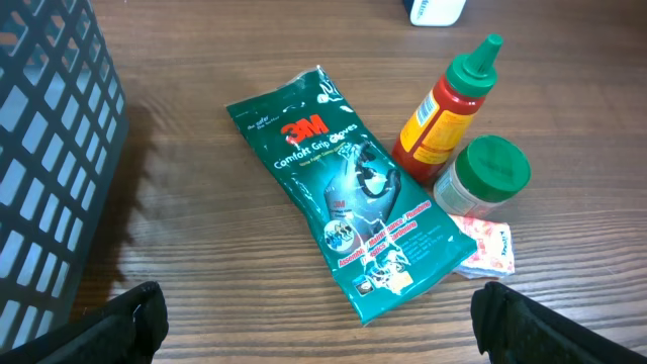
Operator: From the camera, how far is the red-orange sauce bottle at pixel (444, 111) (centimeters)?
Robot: The camera is 30 cm from the red-orange sauce bottle at pixel (444, 111).
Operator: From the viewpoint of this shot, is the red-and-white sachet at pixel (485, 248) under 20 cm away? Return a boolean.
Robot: false
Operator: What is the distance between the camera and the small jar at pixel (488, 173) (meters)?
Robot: 0.31 m from the camera.
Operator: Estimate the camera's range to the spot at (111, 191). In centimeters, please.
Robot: The camera is 34 cm from the spot at (111, 191).
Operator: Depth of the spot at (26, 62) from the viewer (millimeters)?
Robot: Depth: 200 mm.
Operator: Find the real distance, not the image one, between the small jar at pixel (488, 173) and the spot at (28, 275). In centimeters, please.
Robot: I get 37 cm.
